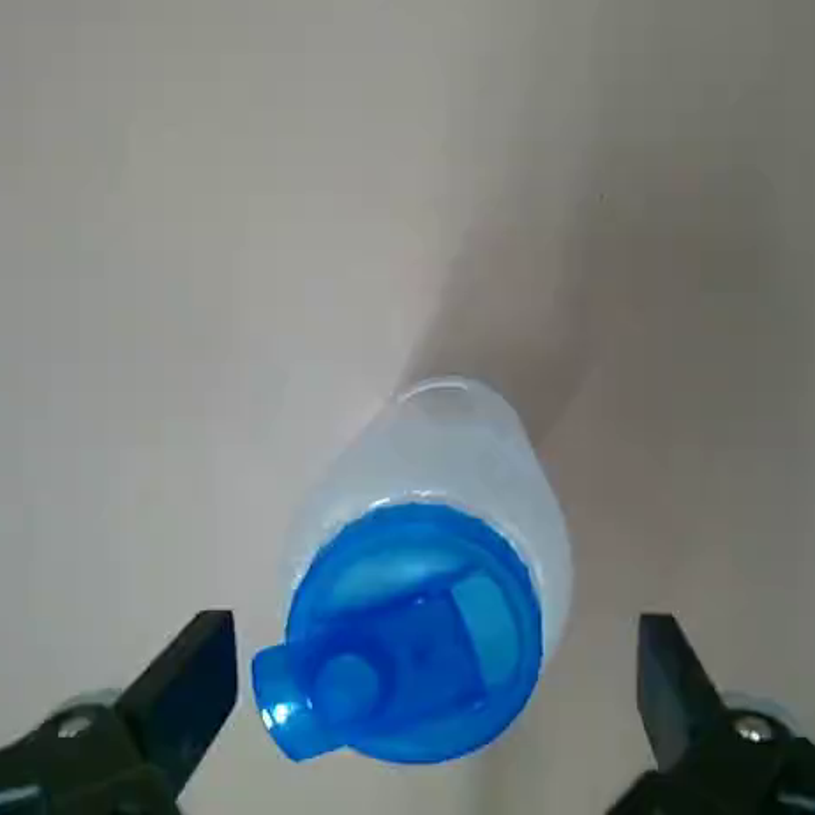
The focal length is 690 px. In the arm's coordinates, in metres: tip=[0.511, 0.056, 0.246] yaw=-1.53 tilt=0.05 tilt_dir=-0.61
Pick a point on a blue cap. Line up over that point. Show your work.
Blue cap: pixel (408, 635)
Spot straight below the gripper: (441, 623)
Gap right in the picture ≈ -0.007 m
Gap up in the picture ≈ 0.000 m
Picture right, in the arm's axes = (cos(yaw), sin(yaw)) = (cos(-1.53), sin(-1.53)) = (0.041, -0.999)
Picture up, in the arm's axes = (-sin(yaw), cos(yaw)) = (0.999, 0.041)
Move = gap right × picture right + gap up × picture up = -0.007 × (0.041, -0.999) + 0.000 × (0.999, 0.041) = (0.000, 0.007) m
Target = tip + move = (0.511, 0.056) + (0.000, 0.007) = (0.511, 0.063) m
Length of the move = √(0.000² + 0.007²) = 0.007 m
Lined up before moving (within 0.02 m)? 0.007 < 0.02, so yes
